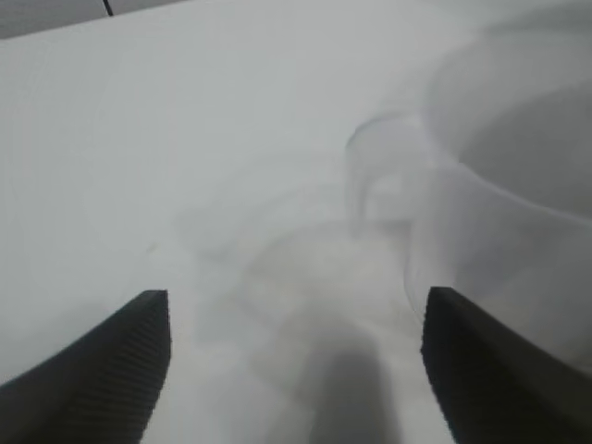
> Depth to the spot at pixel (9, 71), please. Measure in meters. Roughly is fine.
0.30 m
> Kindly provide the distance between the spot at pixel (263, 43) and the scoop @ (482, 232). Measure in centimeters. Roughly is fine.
18 cm
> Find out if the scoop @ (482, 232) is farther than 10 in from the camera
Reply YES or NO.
NO
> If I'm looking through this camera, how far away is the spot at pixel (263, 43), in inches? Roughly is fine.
12 in
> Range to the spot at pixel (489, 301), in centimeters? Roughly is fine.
17 cm
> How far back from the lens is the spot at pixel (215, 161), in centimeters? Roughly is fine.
23 cm
